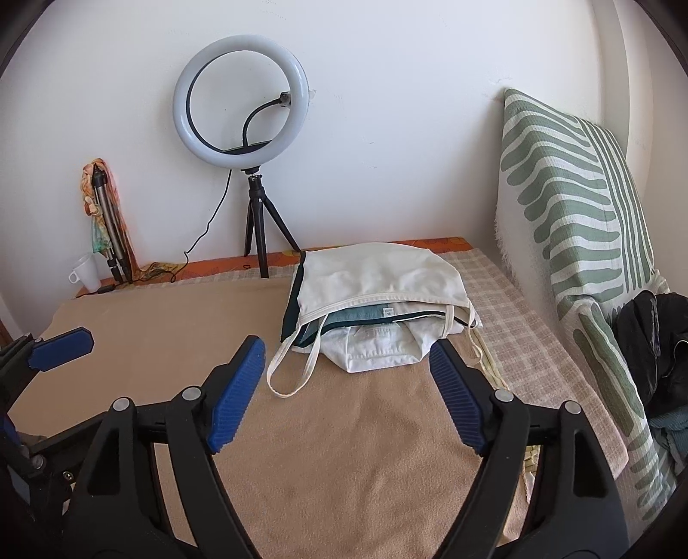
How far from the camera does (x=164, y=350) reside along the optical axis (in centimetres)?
34.6

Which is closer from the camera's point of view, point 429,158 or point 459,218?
point 429,158

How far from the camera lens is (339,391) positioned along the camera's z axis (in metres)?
0.30

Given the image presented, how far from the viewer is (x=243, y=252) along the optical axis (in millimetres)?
601

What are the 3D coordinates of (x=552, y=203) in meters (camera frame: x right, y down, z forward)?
(0.413, -0.135, 0.398)

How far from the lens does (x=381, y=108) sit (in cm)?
46.6

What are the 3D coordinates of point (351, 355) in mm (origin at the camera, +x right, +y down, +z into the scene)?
(7, 105, 318)

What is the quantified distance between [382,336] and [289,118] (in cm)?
36.8

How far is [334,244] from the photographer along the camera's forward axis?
24.60 inches

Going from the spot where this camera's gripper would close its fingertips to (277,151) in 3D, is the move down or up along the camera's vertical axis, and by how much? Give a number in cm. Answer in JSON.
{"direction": "up", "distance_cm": 24.4}

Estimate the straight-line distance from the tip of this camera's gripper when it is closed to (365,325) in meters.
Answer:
0.21

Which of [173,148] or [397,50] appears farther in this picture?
[173,148]

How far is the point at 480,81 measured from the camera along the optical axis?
43.4 cm

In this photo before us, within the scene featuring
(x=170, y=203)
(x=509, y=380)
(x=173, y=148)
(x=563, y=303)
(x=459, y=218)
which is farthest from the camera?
(x=459, y=218)

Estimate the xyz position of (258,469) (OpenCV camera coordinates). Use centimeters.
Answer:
(-9.2, 20.8, 20.9)

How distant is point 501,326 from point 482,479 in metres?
0.40

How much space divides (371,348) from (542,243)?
43.3cm

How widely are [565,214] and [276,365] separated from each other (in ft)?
1.84

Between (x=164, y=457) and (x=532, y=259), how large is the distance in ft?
2.34

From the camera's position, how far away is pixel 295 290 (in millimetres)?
382

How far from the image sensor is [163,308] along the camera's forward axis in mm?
436

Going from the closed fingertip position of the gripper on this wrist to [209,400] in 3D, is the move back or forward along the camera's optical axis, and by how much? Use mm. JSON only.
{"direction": "back", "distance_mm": 60}

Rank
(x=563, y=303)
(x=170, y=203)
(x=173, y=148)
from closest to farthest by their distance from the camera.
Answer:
(x=563, y=303)
(x=173, y=148)
(x=170, y=203)

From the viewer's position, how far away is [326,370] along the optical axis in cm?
32.4

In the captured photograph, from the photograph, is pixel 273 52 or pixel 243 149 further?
pixel 243 149

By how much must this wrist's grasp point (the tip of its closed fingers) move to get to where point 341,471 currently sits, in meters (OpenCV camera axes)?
(-0.005, 0.164, 0.081)

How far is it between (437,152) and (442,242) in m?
0.22
